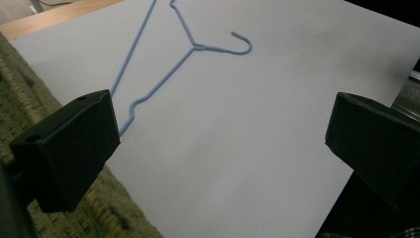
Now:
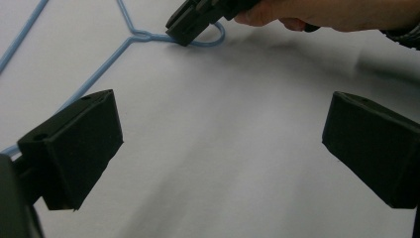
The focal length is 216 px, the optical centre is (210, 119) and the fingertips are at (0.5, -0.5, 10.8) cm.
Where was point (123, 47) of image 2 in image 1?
[188, 53]
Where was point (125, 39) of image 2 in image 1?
[189, 49]
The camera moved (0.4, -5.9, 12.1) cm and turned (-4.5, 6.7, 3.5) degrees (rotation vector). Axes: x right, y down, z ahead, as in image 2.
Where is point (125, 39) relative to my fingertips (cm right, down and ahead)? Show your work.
Match in image 1: (189, 49)
Lens distortion: small
With the camera's turn undone = (189, 49) rotated by (4.5, -6.7, -3.5) degrees = (157, 30)
Disparity in x = 157 − 125 = 32 px
Pixels from centre = 157 − 210 = -53 px
Depth = (focal length × move right − pixels from centre × move ahead) / disparity = (216 × 0.4 − (-53) × 12.1) / 32 = (86.4 − (-641.3)) / 32 = 727.7 / 32 = 22.7 cm
Right of the camera = (x − centre x) × depth / focal length = (125 − 210) × 22.7 / 216 = -8.9 cm
Down from the camera = (y − centre y) × depth / focal length = (39 − 119) × 22.7 / 216 = -8.4 cm
From the fingertips = (right, down, depth) − fingertips = (-8.9, -8.4, 22.7) − (0.5, -0.5, 10.8) = (-9.4, -7.9, 11.9) cm
Would the fingertips close on that exact spot? no
